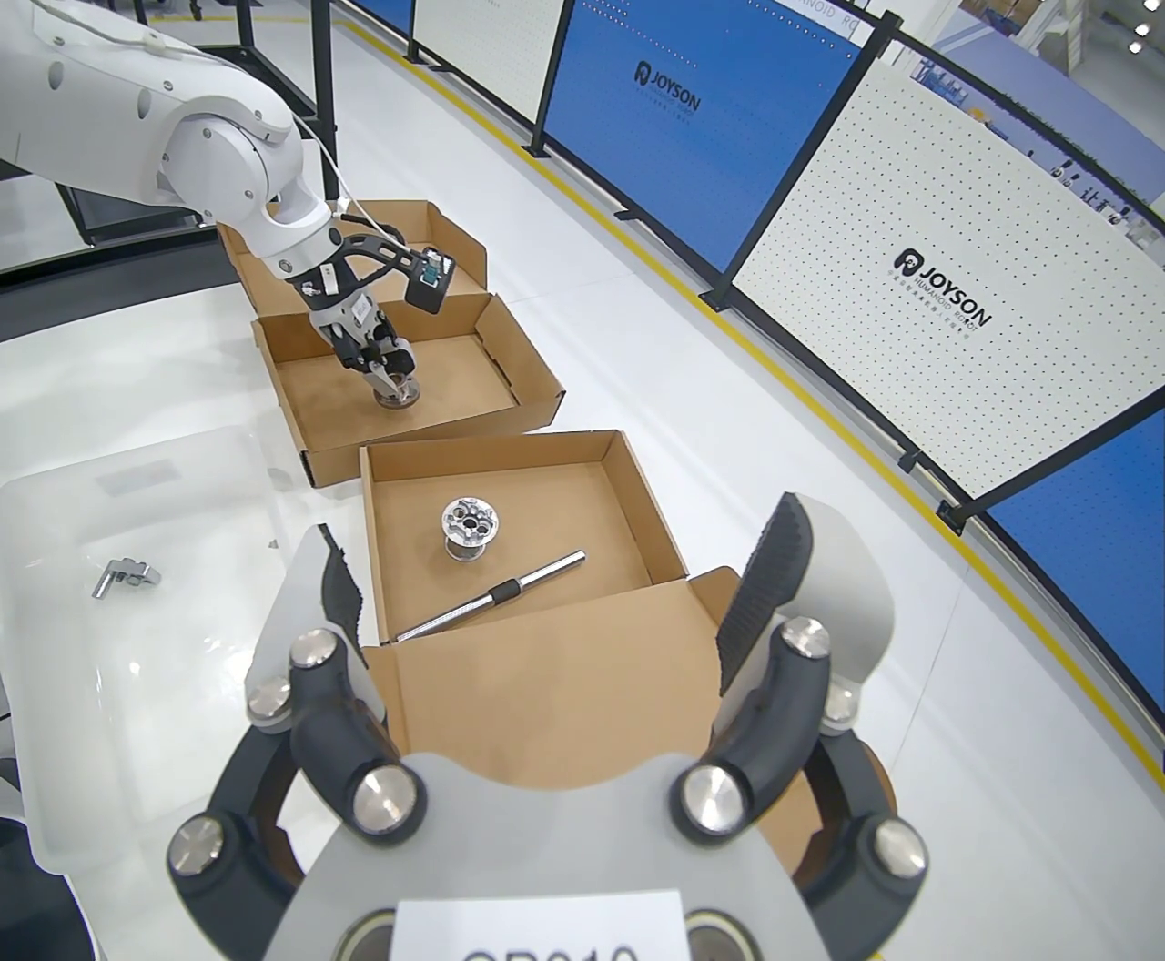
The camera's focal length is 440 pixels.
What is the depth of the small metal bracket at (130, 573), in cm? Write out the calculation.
Real span ≈ 4.6 cm
Edge pixels: (98, 582), (152, 567)
Span in the image = sqrt((152 - 98)^2 + (582 - 567)^2) = 56 px
Distance = focal length * real span / span in the image = 440 * 4.6 / 56 = 36.1 cm
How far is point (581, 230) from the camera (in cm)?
177.1
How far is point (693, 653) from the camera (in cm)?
41.8
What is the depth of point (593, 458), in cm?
59.1
